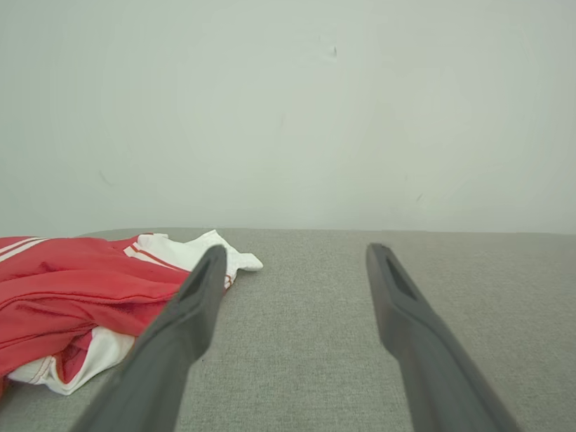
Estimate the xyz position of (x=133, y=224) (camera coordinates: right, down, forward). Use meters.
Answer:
(-0.292, 0.017, 0.644)

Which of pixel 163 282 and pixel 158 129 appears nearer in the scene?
pixel 163 282

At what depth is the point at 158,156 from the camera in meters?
0.606

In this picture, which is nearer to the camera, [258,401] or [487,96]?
[258,401]

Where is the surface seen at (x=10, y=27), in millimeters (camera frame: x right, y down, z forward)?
(-432, -295, 533)

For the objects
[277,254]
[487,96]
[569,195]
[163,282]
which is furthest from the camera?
[569,195]

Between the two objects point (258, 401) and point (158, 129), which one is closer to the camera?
point (258, 401)

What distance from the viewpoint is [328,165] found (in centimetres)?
62.2

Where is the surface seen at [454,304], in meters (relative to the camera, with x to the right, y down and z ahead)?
(0.163, 0.086, 0.319)

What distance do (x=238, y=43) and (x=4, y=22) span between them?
364mm

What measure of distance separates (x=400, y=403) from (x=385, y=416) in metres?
0.016

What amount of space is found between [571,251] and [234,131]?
1.772ft

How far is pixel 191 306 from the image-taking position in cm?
8.1

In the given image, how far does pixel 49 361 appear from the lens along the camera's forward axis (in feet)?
0.724

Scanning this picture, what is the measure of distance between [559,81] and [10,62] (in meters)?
0.920

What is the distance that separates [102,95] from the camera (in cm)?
57.1

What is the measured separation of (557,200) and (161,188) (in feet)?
2.524

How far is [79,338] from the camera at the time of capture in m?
0.247

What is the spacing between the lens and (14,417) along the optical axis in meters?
0.212

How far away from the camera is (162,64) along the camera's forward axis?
56.1 centimetres

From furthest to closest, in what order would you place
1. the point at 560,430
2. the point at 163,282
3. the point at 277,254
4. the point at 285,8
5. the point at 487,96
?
the point at 487,96 > the point at 285,8 > the point at 277,254 > the point at 163,282 > the point at 560,430

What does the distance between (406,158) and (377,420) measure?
502 mm

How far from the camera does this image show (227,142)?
0.603 meters
